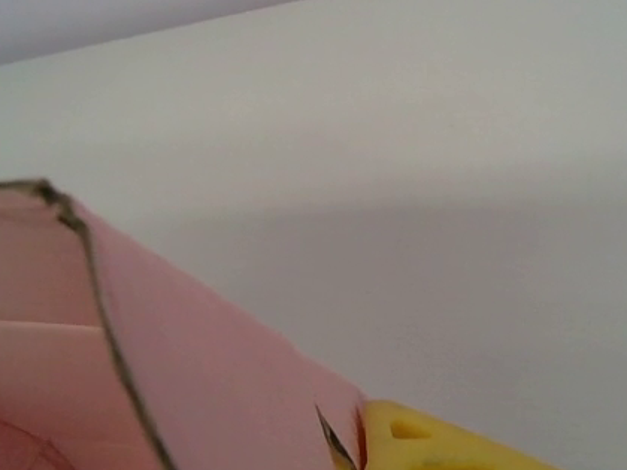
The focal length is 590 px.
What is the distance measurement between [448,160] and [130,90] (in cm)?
27.0

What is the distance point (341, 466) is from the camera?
0.235 feet

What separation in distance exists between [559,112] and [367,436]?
0.235 m

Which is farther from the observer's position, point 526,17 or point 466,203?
point 526,17

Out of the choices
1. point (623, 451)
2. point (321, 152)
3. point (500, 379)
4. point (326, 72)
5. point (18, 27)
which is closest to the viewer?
point (623, 451)

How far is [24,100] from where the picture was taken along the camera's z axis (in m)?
0.497

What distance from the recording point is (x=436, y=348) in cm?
21.6

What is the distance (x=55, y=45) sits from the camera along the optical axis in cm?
56.9

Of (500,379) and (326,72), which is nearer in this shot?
(500,379)

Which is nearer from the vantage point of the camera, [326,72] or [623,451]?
[623,451]

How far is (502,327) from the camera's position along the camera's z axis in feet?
0.695

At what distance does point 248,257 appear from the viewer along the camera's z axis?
283 mm

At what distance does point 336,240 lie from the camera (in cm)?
26.9

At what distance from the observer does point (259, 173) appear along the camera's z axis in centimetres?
32.1

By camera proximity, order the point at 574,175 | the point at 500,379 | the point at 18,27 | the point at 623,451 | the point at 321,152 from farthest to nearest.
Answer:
1. the point at 18,27
2. the point at 321,152
3. the point at 574,175
4. the point at 500,379
5. the point at 623,451

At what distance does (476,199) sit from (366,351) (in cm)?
8.4

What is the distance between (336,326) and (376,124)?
0.403ft

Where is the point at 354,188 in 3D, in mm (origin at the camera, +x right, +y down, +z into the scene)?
(20, -23, 286)

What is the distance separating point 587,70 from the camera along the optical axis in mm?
280

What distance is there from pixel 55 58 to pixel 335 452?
55.3 cm

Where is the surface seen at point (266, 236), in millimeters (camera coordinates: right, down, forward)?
(-23, 0, 287)

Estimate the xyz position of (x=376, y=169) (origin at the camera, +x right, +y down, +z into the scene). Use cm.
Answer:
(3.2, -3.3, 28.9)

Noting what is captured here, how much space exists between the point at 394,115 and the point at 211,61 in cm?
17.5
